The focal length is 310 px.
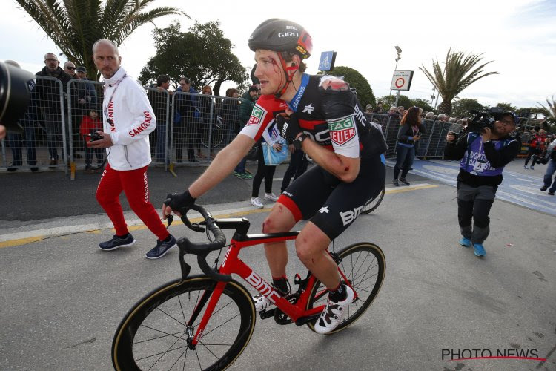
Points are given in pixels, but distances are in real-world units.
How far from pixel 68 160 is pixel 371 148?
6.15 m

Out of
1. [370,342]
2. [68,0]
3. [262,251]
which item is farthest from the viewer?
[68,0]

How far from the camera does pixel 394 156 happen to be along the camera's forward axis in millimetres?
12164

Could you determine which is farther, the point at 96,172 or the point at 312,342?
the point at 96,172

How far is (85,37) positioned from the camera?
9.45 m

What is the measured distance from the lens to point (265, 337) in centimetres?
246

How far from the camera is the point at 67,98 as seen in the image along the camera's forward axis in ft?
18.8

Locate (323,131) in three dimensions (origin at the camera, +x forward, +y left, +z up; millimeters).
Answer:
(2025, -302, 356)

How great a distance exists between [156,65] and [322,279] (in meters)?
25.2

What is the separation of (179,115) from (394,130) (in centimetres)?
789

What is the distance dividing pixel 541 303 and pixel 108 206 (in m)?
4.91

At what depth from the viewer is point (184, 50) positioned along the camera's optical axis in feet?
74.8

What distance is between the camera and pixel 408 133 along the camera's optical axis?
7.66 m

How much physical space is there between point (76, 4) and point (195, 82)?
16004 millimetres

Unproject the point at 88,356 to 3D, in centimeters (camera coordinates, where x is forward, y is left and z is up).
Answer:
(212, 131, -118)

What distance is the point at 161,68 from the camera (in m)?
23.0

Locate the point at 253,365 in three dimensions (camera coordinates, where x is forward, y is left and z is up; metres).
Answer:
(2.20, 0.18, -1.30)

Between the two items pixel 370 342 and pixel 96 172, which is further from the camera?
pixel 96 172

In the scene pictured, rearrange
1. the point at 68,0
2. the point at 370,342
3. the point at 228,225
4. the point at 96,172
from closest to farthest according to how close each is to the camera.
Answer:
the point at 228,225
the point at 370,342
the point at 96,172
the point at 68,0

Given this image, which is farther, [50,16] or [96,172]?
[50,16]

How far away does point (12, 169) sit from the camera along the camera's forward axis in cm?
562

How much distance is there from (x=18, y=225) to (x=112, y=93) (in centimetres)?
216

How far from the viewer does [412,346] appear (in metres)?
2.54
